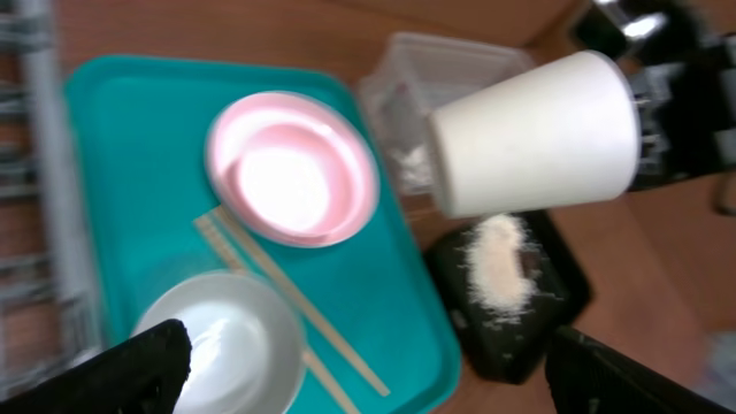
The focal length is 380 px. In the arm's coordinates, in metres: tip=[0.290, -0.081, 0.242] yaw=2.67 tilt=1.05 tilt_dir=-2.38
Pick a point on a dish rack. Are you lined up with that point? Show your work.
Dish rack: at (44, 276)
Where the gripper would land if lowered straight down: (204, 386)
Error right in the image: about -0.120 m
Error up in the image: about 0.064 m
Image right, in the arm's axes = (cos(yaw), sin(yaw)) = (cos(2.67), sin(2.67)) = (-0.891, 0.454)
Image up, in the arm's axes = (-sin(yaw), cos(yaw)) = (-0.454, -0.891)
Move = error right * image right + error up * image up = -0.120 * (-0.891, 0.454) + 0.064 * (-0.454, -0.891) = (0.078, -0.112) m
New position = tip + move = (0.290, -0.081) + (0.078, -0.112) = (0.368, -0.193) m
Length of the move = sqrt(0.078^2 + (-0.112)^2) = 0.136 m
Lined up (within 0.02 m)? 0.136 >= 0.02, so no
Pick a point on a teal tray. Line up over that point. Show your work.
Teal tray: at (146, 101)
Where the gripper would land if lowered straight down: (204, 386)
Error right in the image: about -0.103 m
Error up in the image: about 0.244 m
Image right, in the arm's axes = (cos(yaw), sin(yaw)) = (cos(2.67), sin(2.67)) = (-0.891, 0.454)
Image up, in the arm's axes = (-sin(yaw), cos(yaw)) = (-0.454, -0.891)
Move = error right * image right + error up * image up = -0.103 * (-0.891, 0.454) + 0.244 * (-0.454, -0.891) = (-0.019, -0.264) m
New position = tip + move = (0.290, -0.081) + (-0.019, -0.264) = (0.271, -0.345) m
Length of the move = sqrt((-0.019)^2 + (-0.264)^2) = 0.265 m
Lined up before the move (within 0.02 m)? 0.265 >= 0.02, so no
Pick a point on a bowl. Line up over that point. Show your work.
Bowl: at (292, 171)
Where the gripper would land if lowered straight down: (204, 386)
Error right in the image: about 0.047 m
Error up in the image: about 0.212 m
Image right, in the arm's axes = (cos(yaw), sin(yaw)) = (cos(2.67), sin(2.67)) = (-0.891, 0.454)
Image up, in the arm's axes = (-sin(yaw), cos(yaw)) = (-0.454, -0.891)
Move = error right * image right + error up * image up = 0.047 * (-0.891, 0.454) + 0.212 * (-0.454, -0.891) = (-0.138, -0.168) m
New position = tip + move = (0.290, -0.081) + (-0.138, -0.168) = (0.152, -0.249) m
Length of the move = sqrt((-0.138)^2 + (-0.168)^2) = 0.217 m
Lined up before the move (within 0.02 m)? 0.217 >= 0.02, so no
